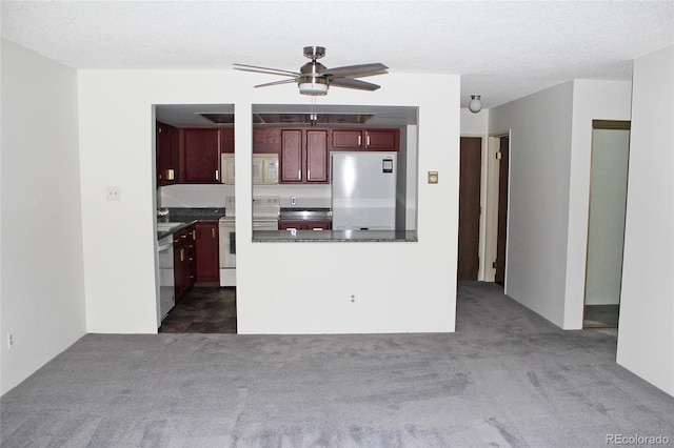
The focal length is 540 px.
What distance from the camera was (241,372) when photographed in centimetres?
387

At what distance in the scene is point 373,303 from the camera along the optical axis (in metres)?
4.77

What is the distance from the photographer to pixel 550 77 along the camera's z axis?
4605 mm

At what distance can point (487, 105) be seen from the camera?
6453mm

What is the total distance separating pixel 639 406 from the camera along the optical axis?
10.9 feet

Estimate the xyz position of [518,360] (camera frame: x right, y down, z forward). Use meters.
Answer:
(1.39, 1.04, 4.14)

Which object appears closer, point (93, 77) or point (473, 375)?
point (473, 375)

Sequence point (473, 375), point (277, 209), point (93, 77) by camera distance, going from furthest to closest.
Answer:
point (277, 209), point (93, 77), point (473, 375)

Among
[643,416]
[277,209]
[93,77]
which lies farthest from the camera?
[277,209]

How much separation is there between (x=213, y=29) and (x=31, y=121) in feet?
5.18

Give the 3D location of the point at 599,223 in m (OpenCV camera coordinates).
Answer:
(2.57, -0.01, 5.31)

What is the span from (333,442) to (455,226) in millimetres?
2410

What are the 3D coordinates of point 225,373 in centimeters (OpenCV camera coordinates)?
(-79, 106, 384)

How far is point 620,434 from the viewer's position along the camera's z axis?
2.97 metres

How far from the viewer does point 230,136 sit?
692 cm

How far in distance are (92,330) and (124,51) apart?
7.96 feet

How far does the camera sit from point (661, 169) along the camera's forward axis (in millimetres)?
3613

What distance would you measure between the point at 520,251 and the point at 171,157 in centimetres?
423

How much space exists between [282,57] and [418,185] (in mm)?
1623

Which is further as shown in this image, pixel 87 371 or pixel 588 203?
pixel 588 203

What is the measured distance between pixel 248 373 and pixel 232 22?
91.9 inches

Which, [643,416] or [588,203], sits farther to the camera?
[588,203]

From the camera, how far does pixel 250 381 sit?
3713 mm
